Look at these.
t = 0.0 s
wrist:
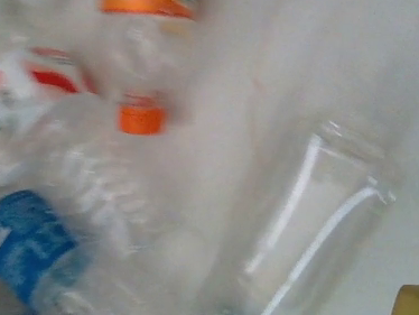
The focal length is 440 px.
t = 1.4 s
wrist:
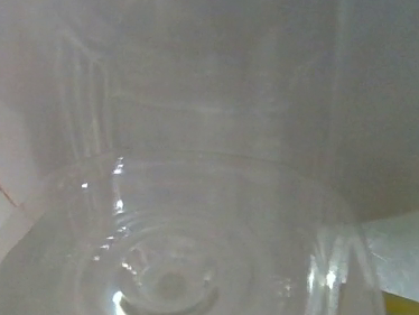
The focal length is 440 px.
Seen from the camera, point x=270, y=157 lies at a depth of 93 millimetres.
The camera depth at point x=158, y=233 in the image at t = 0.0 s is 303 millimetres.
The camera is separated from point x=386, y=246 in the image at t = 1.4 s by 99 millimetres.
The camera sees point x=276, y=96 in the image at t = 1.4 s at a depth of 86 millimetres.
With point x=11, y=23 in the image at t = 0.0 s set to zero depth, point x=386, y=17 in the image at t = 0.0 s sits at -89 millimetres.
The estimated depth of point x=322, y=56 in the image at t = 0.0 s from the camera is 260 millimetres.
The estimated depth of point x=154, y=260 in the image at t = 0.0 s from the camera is 320 millimetres.
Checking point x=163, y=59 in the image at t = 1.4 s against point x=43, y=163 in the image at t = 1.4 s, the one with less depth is point x=163, y=59 in the image at t = 1.4 s.
